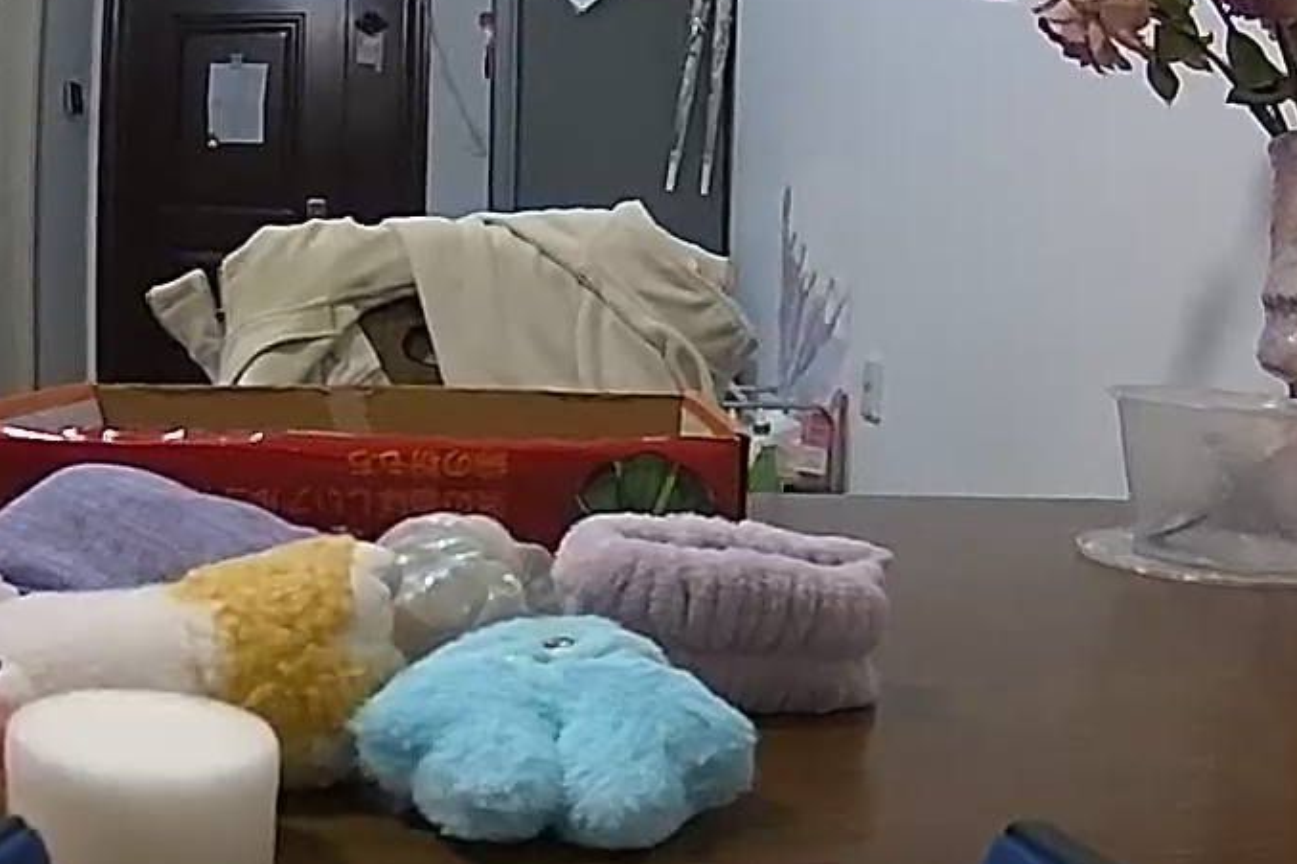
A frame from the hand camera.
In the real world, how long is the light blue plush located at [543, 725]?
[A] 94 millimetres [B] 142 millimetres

A

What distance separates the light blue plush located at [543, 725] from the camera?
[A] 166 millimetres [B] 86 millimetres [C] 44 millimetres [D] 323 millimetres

D

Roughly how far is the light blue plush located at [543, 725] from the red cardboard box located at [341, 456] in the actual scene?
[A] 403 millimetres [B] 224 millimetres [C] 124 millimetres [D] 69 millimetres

B

